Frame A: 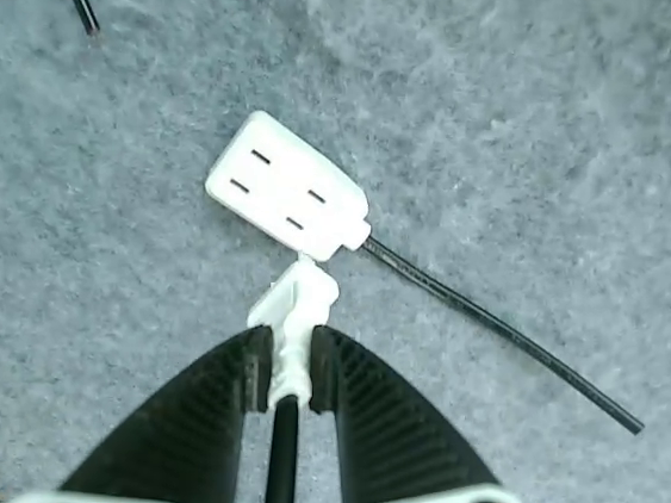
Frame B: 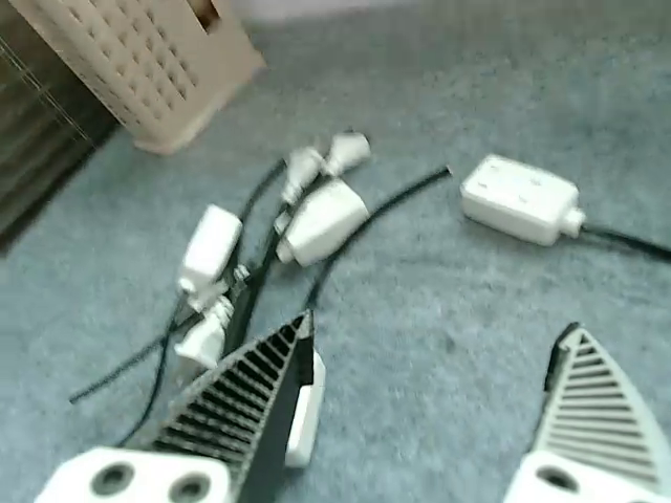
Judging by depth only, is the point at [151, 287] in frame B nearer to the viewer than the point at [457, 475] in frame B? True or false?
False.
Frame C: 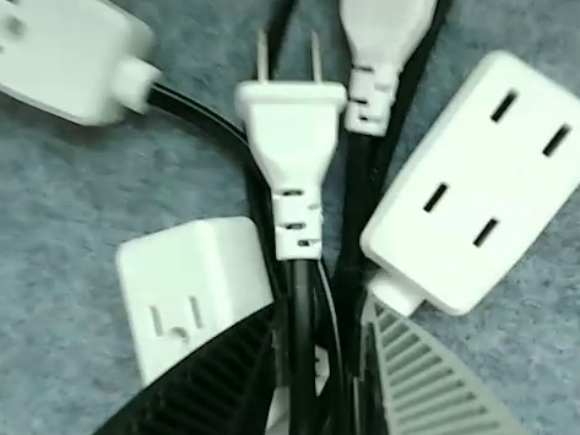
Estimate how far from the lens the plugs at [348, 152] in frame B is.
304 millimeters, roughly.
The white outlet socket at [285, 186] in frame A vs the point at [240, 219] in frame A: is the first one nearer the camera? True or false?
True.
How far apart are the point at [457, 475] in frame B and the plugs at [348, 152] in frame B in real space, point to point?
Estimated: 196 millimeters.
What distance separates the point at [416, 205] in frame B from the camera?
Depth: 271 millimeters.
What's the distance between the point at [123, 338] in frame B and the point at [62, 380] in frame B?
Around 40 millimeters, point to point.
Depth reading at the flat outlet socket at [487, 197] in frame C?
Estimated at 109 millimeters.
